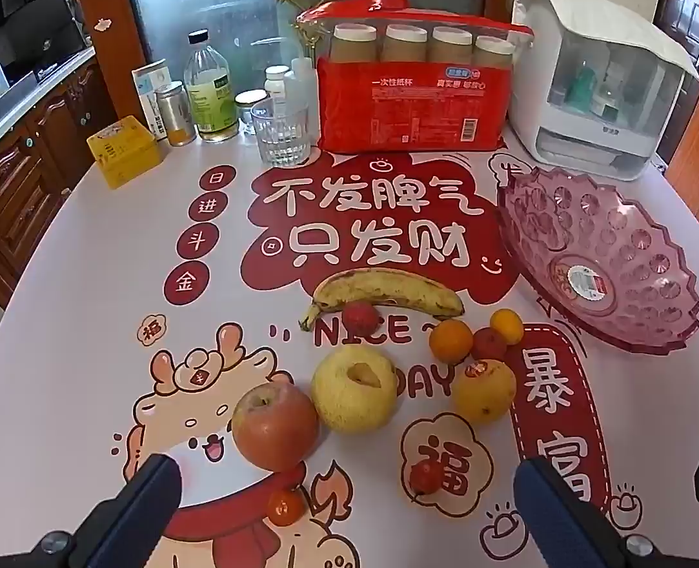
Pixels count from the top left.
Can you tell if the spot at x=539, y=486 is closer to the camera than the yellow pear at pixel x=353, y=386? Yes
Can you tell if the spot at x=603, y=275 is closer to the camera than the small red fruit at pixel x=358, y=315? No
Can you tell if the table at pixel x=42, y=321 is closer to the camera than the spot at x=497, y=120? Yes
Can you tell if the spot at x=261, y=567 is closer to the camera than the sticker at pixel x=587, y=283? Yes
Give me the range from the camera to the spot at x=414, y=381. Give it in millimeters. 348
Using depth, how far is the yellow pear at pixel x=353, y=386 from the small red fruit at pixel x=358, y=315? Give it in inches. 3.6
